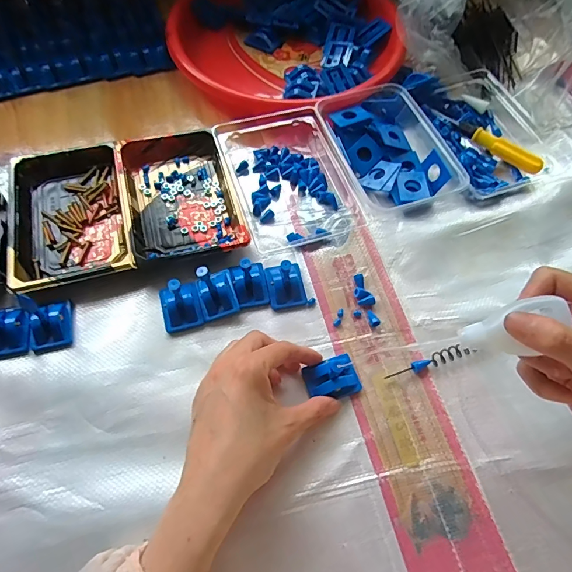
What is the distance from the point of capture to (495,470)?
325 mm

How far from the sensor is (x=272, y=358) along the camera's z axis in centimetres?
30.7

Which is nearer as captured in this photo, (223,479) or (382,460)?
(223,479)

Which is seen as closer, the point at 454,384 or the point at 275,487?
the point at 275,487

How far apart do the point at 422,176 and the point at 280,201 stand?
0.513 ft

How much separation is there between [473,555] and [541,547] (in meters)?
0.053

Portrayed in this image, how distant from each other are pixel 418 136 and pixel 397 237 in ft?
0.501

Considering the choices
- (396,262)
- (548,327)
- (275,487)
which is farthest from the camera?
(396,262)

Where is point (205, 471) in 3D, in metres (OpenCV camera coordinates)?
(-0.050, 0.116, 0.257)

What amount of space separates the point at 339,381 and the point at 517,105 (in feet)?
1.288

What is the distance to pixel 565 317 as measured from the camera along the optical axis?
0.825 ft

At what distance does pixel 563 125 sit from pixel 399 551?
1.725ft

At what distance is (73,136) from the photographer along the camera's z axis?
484 mm

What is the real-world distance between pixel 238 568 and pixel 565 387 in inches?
10.04

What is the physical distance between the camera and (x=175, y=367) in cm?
35.5

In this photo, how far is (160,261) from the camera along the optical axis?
379 mm

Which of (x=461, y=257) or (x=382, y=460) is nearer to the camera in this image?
(x=382, y=460)

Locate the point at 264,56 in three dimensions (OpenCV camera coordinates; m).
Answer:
(-0.029, -0.309, 0.552)

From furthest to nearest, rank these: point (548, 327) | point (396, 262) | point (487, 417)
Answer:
1. point (396, 262)
2. point (487, 417)
3. point (548, 327)

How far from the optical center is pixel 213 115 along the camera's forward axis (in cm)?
50.6

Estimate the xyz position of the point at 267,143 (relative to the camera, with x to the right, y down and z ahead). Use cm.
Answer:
(-2.3, -17.0, 48.8)

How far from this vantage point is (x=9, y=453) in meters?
0.320

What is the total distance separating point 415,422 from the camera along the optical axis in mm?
339
